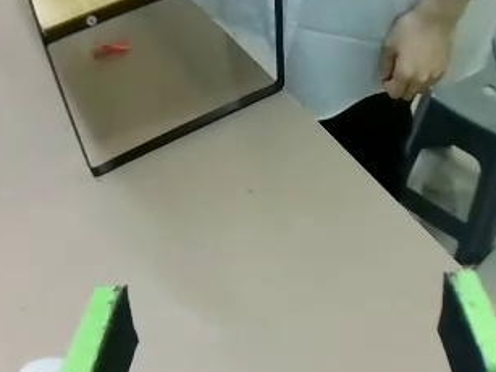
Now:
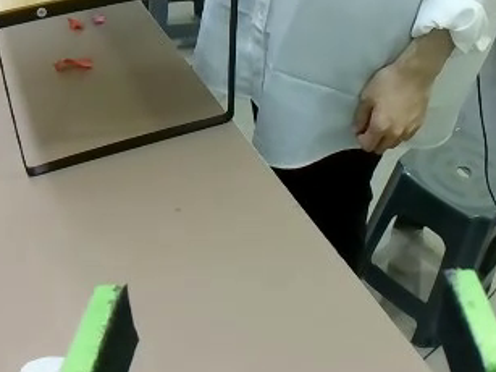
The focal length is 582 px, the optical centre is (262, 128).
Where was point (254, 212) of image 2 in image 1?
[325, 183]
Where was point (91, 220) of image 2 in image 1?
[168, 214]
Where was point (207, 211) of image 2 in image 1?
[280, 187]
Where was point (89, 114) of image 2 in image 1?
[140, 100]
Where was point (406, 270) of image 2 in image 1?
[440, 190]
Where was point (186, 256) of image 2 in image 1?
[269, 237]
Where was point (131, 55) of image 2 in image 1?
[168, 31]
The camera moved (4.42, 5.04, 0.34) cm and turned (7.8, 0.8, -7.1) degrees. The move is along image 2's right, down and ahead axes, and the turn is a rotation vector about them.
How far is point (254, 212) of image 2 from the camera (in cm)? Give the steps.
In image 1: (325, 183)
Lens distortion: small
Without the rotation = (325, 183) rotated by (-7.8, -0.8, 7.1) degrees = (306, 271)
Parallax in y = 271 - 212 = 59 px
Pixels from centre = 271 - 128 = 143 px
Depth = (focal length * move down - pixels from centre * move ahead) / parallax = (582 * 5.04 - 143 * 0.34) / 59 = (2933.28 - 48.62) / 59 = 2884.66 / 59 = 48.9 cm
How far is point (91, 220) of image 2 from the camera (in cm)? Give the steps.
In image 1: (168, 214)
Lens distortion: too large to triangulate
Depth by eye ~ 46.7 cm
